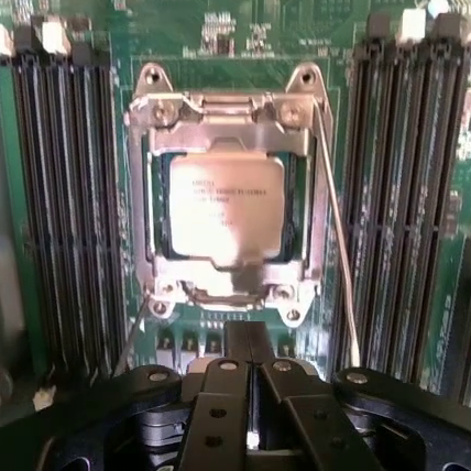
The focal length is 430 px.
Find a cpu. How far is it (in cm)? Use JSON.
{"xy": [226, 208], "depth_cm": 16.2}
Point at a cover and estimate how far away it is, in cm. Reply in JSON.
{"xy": [220, 112], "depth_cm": 15.5}
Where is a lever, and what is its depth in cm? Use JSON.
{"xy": [341, 253], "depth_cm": 16.6}
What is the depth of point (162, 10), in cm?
15.3
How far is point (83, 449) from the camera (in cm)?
8.4
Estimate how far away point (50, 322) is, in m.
0.192
